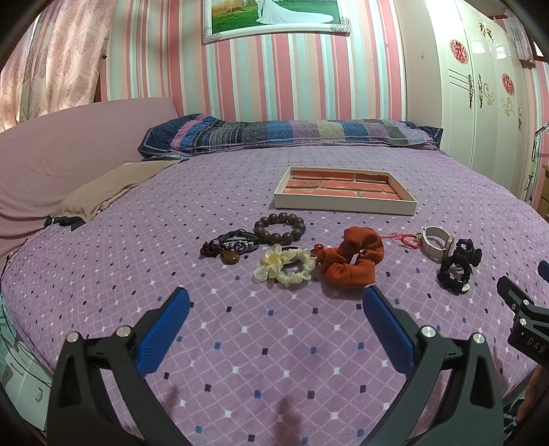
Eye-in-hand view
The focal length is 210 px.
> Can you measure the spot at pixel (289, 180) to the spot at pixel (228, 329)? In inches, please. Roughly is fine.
Best guess: 20 in.
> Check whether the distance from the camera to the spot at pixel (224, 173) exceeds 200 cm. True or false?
false
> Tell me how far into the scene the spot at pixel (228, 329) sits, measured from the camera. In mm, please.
Around 218 mm.
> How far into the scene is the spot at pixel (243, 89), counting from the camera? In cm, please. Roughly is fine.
That's 162 cm.
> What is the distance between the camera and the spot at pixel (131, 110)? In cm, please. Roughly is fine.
Maybe 113 cm.
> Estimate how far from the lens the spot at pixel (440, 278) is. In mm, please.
The spot at pixel (440, 278) sits about 230 mm away.
